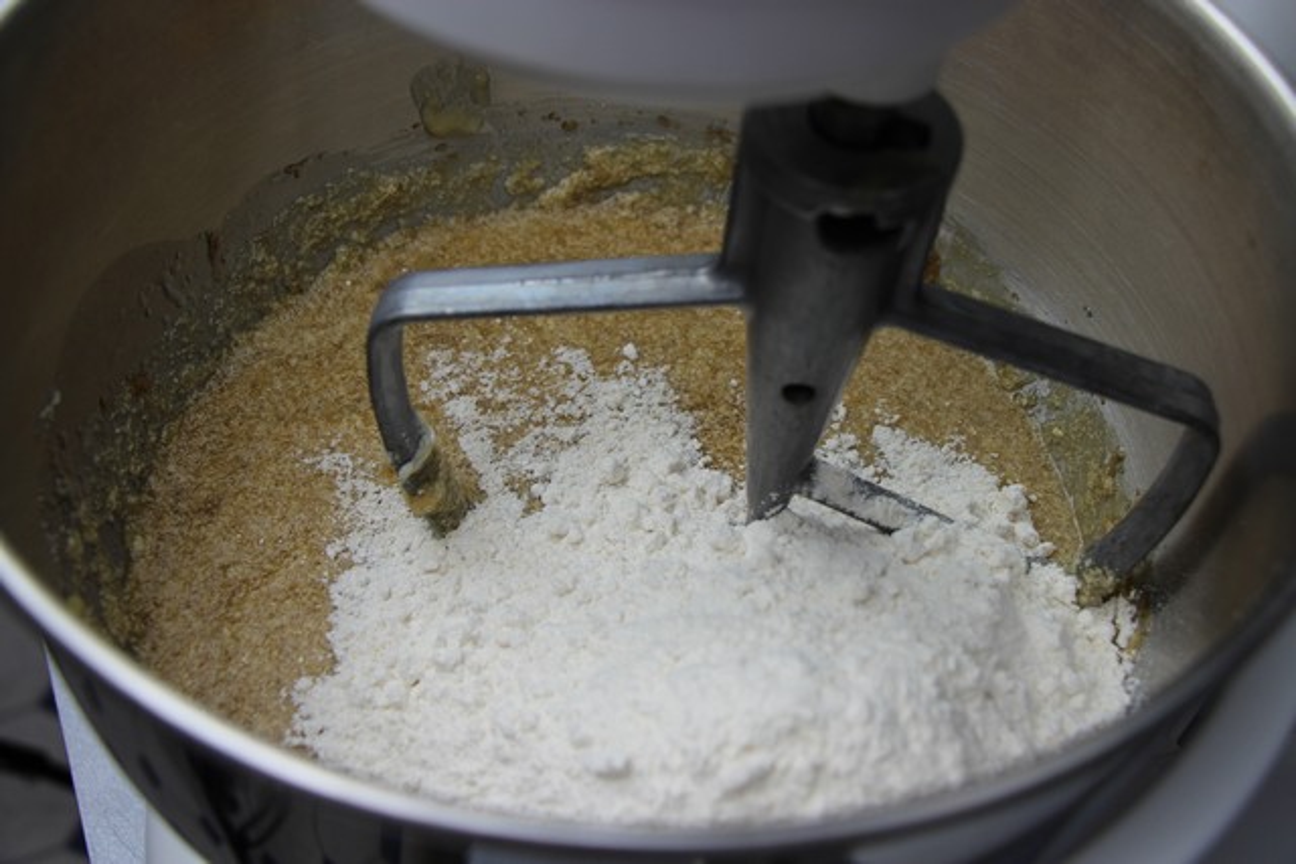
Question: Estimate how far from the lens the white flour pile is. [mm]
Answer: 330 mm

